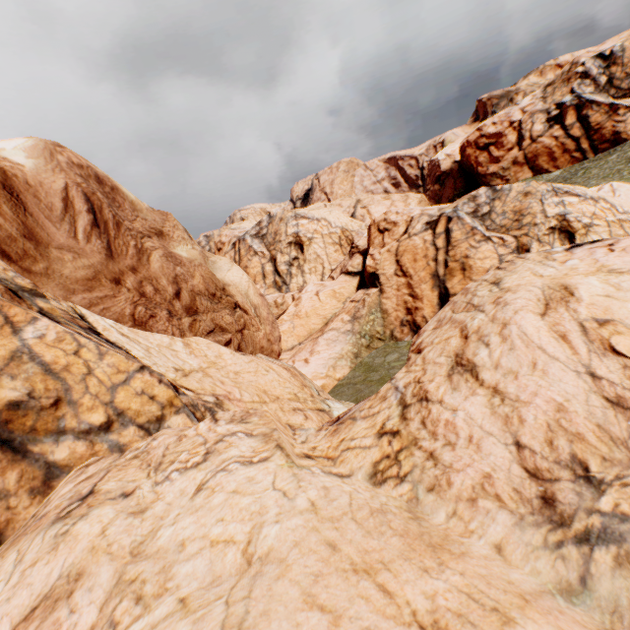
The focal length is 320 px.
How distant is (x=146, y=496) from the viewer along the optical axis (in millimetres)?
3475

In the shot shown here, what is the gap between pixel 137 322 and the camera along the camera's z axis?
10664mm

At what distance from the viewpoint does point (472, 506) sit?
2.80 metres

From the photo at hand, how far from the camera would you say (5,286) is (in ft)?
19.6

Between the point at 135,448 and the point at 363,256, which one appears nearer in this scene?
the point at 135,448

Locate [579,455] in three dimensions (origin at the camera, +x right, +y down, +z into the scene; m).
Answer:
(2.26, 1.20, 2.69)

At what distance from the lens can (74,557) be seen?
288 cm

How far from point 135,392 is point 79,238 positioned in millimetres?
6475

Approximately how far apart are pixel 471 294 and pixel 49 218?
37.5 feet

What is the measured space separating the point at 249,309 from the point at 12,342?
12707mm

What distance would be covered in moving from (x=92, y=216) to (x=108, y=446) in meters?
8.21

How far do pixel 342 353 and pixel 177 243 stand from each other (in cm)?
1082

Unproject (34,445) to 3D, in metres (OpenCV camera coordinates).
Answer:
(-4.05, 1.89, 4.56)

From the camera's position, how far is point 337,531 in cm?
260

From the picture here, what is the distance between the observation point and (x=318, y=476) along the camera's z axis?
3.25 m

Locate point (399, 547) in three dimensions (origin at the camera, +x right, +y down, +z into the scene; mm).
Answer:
(645, 1784, 2414)

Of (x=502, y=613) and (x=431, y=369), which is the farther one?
(x=431, y=369)

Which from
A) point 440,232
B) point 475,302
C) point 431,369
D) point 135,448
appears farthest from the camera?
point 440,232

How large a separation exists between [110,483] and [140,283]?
872cm

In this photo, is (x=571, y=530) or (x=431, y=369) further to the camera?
(x=431, y=369)

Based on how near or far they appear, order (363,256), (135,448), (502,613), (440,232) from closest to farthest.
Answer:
(502,613) → (135,448) → (440,232) → (363,256)

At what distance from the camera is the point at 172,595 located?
95.6 inches

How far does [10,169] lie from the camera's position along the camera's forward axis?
884cm
